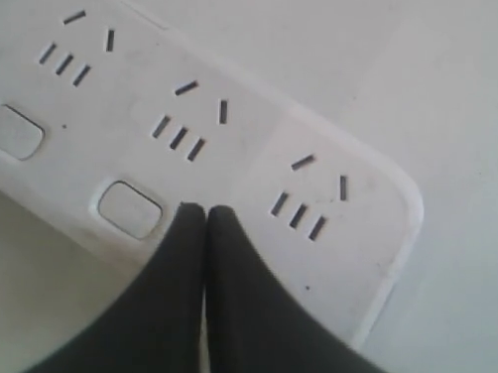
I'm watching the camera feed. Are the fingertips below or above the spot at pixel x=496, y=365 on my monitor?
above

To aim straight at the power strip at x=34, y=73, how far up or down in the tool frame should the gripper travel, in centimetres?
up 4.0 cm

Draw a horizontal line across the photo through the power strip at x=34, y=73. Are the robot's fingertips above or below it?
below

